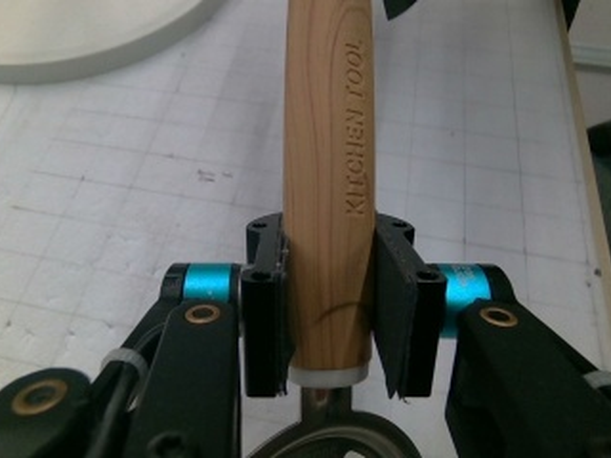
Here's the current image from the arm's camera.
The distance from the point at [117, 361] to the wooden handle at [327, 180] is 5cm.
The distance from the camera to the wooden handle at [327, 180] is 9cm.
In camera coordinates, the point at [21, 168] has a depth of 18cm.
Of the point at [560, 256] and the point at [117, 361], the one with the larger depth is the point at [560, 256].
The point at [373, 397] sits 14cm from the camera.
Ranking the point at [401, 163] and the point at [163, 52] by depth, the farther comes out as the point at [163, 52].
